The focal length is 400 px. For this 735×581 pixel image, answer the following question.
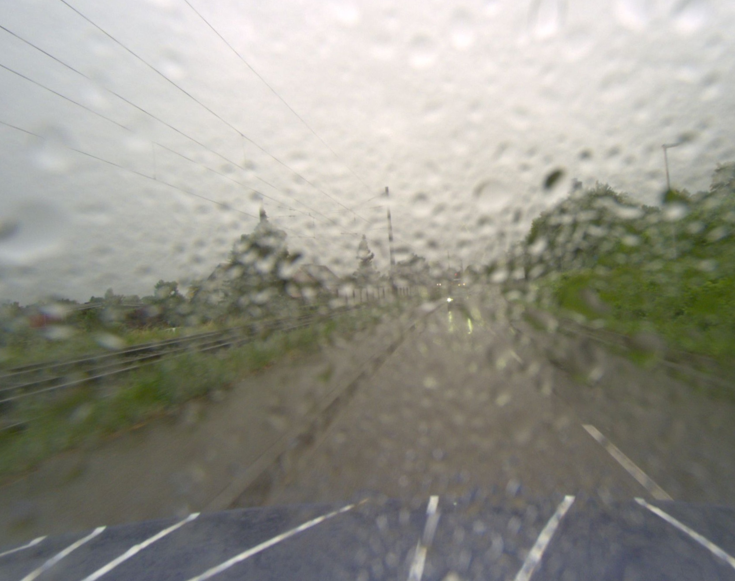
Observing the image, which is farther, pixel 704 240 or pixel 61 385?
pixel 704 240

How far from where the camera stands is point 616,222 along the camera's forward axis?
45.6 meters

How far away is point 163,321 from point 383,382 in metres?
41.9

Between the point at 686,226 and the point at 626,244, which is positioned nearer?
the point at 686,226

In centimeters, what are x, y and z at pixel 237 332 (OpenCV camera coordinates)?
(-604, 202, 2072)

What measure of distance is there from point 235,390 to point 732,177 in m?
80.6

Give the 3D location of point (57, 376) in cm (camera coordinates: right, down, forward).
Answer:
(-790, 227, 1205)

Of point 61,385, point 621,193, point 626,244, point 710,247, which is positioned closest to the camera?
point 61,385

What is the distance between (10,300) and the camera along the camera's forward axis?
116 feet

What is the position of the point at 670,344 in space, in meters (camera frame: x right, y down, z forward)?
(6.50, 1.16, 7.57)

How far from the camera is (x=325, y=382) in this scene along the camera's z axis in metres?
7.21

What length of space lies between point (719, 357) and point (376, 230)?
23.5m

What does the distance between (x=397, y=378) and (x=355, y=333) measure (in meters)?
7.12

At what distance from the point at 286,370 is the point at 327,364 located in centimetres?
89

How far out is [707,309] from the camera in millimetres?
7438

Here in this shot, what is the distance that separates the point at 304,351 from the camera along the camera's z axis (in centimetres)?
1006

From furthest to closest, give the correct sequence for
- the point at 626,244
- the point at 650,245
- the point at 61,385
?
the point at 626,244 > the point at 650,245 > the point at 61,385

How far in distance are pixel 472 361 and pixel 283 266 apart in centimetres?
2768

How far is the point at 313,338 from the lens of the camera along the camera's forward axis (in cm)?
1058

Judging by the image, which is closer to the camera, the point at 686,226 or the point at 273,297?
the point at 686,226

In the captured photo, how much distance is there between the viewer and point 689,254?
1728cm

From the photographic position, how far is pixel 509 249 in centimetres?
6000

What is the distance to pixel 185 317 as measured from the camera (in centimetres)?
4828
